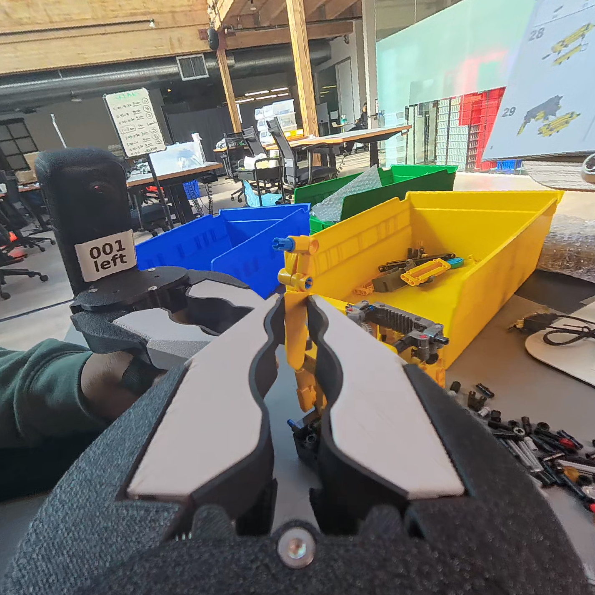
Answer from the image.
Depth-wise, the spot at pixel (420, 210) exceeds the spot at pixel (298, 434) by 32 centimetres.
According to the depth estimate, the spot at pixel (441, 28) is 455 centimetres from the camera.
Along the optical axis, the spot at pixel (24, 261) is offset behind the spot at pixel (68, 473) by 416 centimetres.
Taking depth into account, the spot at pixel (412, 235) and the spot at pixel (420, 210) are 4 centimetres apart.
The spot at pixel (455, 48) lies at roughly 446 centimetres from the camera.
